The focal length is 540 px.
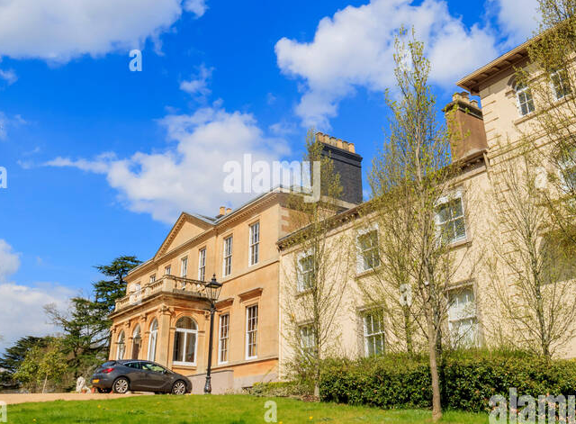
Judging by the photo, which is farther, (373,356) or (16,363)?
(16,363)

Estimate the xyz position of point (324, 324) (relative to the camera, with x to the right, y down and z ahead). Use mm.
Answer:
(1485, 4702, 22542)

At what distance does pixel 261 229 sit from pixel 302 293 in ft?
30.8

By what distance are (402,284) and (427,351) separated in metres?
2.22

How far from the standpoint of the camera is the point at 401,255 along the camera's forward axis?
15.8 m

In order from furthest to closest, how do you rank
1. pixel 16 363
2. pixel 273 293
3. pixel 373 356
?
pixel 16 363 > pixel 273 293 > pixel 373 356

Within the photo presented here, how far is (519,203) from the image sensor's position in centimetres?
1718

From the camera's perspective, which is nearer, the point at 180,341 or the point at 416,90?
the point at 416,90

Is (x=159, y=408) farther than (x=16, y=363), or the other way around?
(x=16, y=363)

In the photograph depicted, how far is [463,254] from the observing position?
759 inches

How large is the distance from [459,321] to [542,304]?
3419 millimetres

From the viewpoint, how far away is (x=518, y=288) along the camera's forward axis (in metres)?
17.0

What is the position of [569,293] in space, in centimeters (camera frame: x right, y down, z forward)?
(818, 239, 1607)

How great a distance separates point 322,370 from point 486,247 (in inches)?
273

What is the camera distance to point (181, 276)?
36.3 meters

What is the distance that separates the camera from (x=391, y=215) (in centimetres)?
1588

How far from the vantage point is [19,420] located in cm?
1300

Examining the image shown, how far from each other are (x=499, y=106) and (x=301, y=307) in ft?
37.3

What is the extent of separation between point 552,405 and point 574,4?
9748 mm

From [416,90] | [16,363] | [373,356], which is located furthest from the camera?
[16,363]

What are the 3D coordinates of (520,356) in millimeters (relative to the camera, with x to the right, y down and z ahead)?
(6051, 3804, 14319)

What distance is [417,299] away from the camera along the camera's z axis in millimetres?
16161

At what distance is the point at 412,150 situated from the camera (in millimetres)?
14884
